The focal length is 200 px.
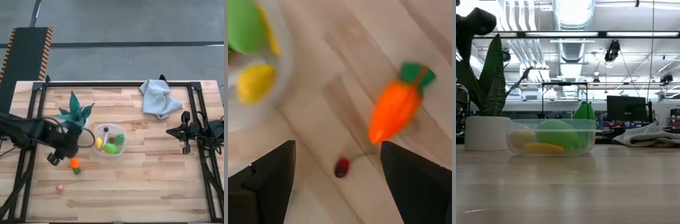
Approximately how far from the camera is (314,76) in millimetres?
268

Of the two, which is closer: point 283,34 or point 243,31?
point 243,31

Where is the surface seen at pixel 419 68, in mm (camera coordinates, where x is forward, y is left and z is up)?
(224, -84, 47)

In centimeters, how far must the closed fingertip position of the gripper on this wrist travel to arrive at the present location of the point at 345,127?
15.5

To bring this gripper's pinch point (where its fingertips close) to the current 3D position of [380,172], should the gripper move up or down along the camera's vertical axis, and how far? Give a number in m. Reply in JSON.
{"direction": "down", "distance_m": 0.057}

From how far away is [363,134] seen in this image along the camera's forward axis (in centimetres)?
26.2

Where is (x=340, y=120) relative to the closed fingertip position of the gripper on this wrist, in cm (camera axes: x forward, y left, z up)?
(15.5, 0.0, 0.8)

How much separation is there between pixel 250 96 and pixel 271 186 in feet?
0.620

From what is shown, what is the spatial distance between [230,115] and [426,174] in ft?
0.962

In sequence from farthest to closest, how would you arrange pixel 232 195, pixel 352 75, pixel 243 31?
pixel 352 75 → pixel 243 31 → pixel 232 195

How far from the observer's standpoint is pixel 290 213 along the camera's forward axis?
0.929 ft

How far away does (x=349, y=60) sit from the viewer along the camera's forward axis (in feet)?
0.851

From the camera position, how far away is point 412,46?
24.7cm

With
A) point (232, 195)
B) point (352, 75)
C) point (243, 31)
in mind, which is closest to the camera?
point (232, 195)

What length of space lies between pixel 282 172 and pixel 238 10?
221mm

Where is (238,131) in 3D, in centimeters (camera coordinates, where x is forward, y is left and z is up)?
(29.0, 15.4, -2.9)

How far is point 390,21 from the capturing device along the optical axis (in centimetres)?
25.0

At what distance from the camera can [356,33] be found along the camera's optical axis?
25.7cm

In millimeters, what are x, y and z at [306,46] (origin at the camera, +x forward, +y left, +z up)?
(267, 45, 88)

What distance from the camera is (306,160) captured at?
0.904 ft

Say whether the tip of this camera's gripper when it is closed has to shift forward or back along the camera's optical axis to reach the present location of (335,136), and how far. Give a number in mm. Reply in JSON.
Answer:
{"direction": "forward", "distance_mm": 158}

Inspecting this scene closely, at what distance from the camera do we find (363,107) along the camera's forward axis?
0.853 feet

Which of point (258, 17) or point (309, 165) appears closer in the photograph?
point (258, 17)

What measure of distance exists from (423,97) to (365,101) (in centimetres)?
6.7

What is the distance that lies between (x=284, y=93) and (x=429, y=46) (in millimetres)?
190

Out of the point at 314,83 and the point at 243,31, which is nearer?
the point at 243,31

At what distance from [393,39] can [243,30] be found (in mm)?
175
